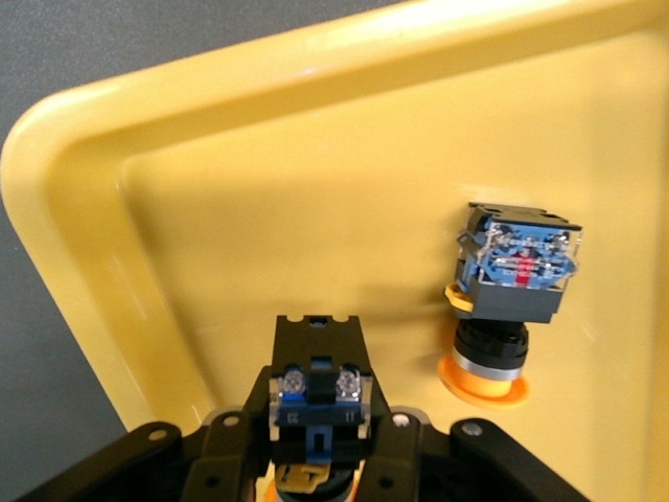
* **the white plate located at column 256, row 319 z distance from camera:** No white plate in view
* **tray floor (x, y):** column 261, row 209
